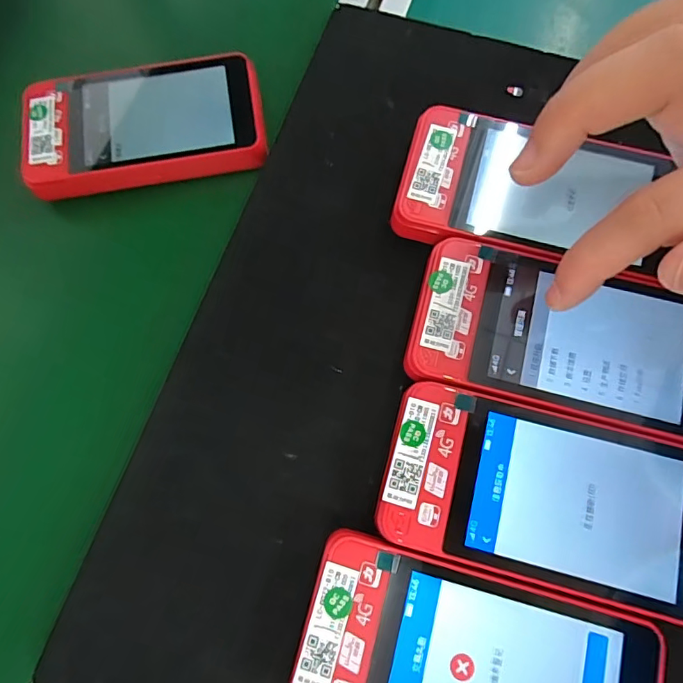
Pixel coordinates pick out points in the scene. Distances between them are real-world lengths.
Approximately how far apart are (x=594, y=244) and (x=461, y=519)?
0.10 m

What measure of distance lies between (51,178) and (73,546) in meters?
1.31

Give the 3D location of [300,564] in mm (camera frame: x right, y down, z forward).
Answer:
(-16, 87, 191)

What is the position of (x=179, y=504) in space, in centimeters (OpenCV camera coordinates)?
(-6.5, 6.6, 19.8)

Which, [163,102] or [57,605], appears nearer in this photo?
[163,102]

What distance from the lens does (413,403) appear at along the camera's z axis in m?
0.18

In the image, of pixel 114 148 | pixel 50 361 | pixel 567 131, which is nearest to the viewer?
pixel 567 131

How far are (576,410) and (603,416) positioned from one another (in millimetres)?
10

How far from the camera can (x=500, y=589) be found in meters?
0.17

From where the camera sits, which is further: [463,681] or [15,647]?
[15,647]

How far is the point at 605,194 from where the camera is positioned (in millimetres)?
201

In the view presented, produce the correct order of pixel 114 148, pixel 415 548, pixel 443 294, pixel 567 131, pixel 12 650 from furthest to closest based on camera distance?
pixel 12 650 > pixel 114 148 > pixel 443 294 > pixel 415 548 > pixel 567 131

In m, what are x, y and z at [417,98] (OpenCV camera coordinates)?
(0.039, -0.124, 0.251)

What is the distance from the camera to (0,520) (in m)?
1.24

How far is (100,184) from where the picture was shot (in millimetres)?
242

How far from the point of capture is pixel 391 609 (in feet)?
0.55

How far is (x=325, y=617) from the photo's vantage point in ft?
0.55

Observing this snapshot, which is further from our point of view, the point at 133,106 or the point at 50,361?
the point at 50,361

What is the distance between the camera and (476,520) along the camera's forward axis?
0.578 ft

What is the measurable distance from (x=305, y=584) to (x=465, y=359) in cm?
10.7

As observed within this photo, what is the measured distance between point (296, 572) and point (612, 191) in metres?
0.20

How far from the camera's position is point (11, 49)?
949mm

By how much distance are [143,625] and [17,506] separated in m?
1.36
